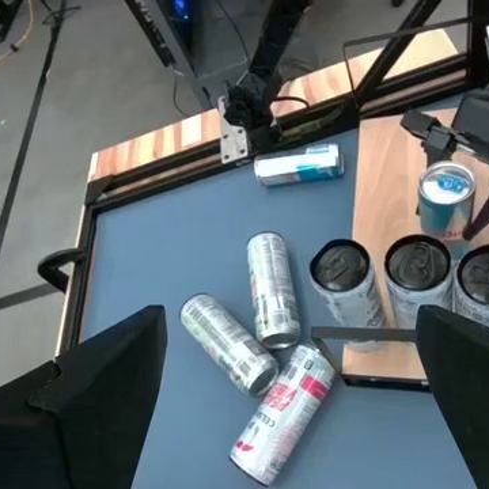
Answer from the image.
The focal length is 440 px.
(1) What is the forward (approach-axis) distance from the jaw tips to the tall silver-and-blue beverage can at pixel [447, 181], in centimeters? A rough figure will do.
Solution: Roughly 34cm ahead of the tips.
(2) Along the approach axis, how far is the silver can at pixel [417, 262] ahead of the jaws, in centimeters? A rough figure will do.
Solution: I'd say 25cm.
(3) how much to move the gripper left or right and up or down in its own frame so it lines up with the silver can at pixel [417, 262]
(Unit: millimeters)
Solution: Go 129mm right and 82mm down.
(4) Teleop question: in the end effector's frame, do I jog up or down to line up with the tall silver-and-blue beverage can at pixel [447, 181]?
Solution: Move down.
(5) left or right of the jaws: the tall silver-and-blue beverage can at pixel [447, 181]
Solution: The answer is right.
